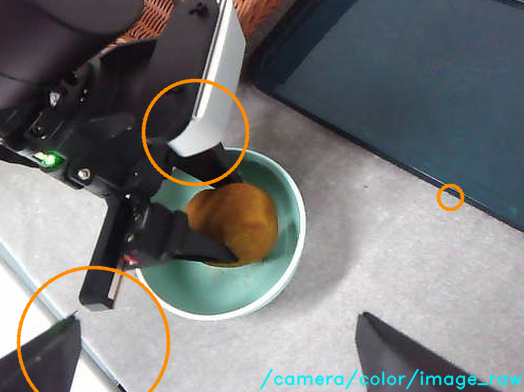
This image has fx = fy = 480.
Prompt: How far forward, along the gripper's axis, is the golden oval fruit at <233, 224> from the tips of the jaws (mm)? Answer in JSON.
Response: {"result_mm": 164}

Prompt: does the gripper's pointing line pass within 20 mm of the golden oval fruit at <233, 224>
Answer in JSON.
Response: {"result": false}

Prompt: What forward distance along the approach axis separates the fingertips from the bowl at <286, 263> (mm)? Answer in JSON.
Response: {"result_mm": 168}

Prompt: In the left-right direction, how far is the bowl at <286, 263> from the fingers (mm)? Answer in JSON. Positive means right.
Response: {"right_mm": 43}

